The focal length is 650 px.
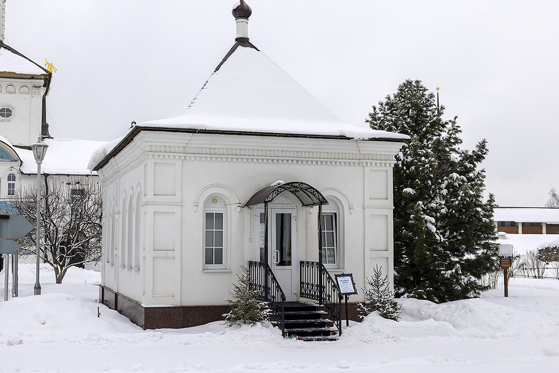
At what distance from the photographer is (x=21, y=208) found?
34072 mm

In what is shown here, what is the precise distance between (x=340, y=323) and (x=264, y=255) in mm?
2272

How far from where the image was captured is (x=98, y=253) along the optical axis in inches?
1489

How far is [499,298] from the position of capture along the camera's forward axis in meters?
20.8

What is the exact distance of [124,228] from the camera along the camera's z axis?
1702 cm

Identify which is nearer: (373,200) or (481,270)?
(373,200)

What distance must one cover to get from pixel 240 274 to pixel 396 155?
7580 millimetres

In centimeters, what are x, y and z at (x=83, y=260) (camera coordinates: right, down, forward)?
(-1062, 402, 3482)

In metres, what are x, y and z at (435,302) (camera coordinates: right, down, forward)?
(4.48, 3.31, 18.80)

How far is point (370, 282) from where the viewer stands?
1511 centimetres

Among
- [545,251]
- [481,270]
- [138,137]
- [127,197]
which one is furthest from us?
[545,251]

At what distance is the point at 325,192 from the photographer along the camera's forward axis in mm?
15121

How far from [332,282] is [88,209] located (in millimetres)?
23667

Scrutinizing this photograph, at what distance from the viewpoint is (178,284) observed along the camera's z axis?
13.8 metres

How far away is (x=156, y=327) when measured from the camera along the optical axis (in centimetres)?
1360

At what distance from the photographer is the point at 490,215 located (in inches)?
795

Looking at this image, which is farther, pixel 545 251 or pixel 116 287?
pixel 545 251

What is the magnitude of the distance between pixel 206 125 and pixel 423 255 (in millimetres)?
7920

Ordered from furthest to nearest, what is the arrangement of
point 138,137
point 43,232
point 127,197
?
point 43,232 → point 127,197 → point 138,137

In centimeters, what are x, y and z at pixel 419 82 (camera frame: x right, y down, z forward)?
(450, -336, 2102)

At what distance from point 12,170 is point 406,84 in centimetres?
2740

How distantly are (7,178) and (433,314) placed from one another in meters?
31.0
